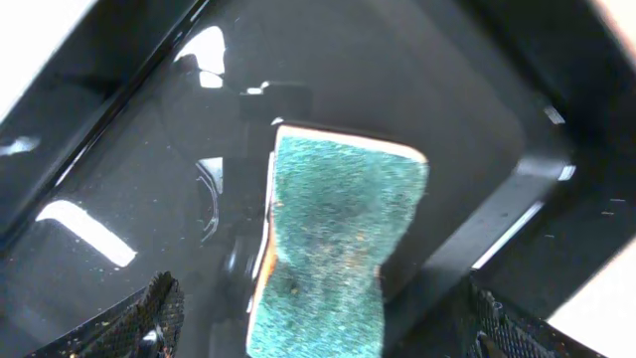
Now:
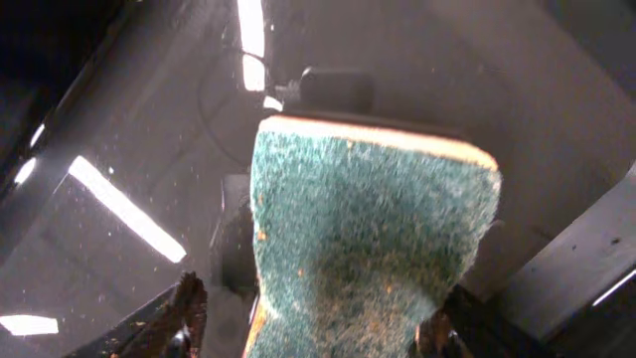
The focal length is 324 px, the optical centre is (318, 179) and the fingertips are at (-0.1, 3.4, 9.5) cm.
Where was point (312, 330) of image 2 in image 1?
[311, 267]
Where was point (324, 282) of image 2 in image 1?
[319, 233]
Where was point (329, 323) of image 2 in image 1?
[322, 262]
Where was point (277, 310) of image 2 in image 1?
[287, 256]
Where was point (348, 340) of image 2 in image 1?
[334, 273]
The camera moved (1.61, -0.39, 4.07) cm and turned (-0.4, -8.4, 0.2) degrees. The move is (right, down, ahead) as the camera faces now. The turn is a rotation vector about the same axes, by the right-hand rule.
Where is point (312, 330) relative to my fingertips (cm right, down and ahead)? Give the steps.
Match in image 1: (311, 267)
Lens distortion: small
With the camera's turn undone = (311, 267) rotated by (0.4, 8.4, -0.2) degrees = (359, 265)
Parallax in y = 265 - 330 = -65 px
Pixels from centre = 265 - 179 = 86 px
Depth = (focal length * move down - pixels from centre * move ahead) / parallax = (324 * (-0.39) - 86 * 4.07) / (-65) = (-126.36 - 350.02) / (-65) = -476.38 / (-65) = 7.3 cm
Right of the camera = (x - centre x) * depth / focal length = (312 - 318) * 7.3 / 324 = -0.1 cm
Down from the camera = (y - centre y) * depth / focal length = (330 - 179) * 7.3 / 324 = 3.4 cm
From the fingertips = (right, down, depth) - fingertips = (-0.1, 3.4, 7.3) - (-0.1, 3.4, 9.5) = (0.0, 0.0, -2.2) cm
Between the fingers? yes
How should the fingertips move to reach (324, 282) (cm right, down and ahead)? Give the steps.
Match in image 1: (319, 233)
Lens distortion: small
With the camera's turn undone = (319, 233) rotated by (0.4, 8.4, -0.2) degrees = (367, 231)
Parallax in y = 231 - 282 = -51 px
Pixels from centre = 231 - 179 = 52 px
Depth = (focal length * move down - pixels from centre * move ahead) / parallax = (324 * (-0.39) - 52 * 4.07) / (-51) = (-126.36 - 211.64) / (-51) = -338 / (-51) = 6.6 cm
Right of the camera = (x - centre x) * depth / focal length = (324 - 318) * 6.6 / 324 = 0.1 cm
Down from the camera = (y - centre y) * depth / focal length = (282 - 179) * 6.6 / 324 = 2.1 cm
From the fingertips = (right, down, depth) - fingertips = (0.1, 2.1, 6.6) - (-0.1, 3.4, 9.5) = (0.2, -1.3, -2.9) cm
Between the fingers? no
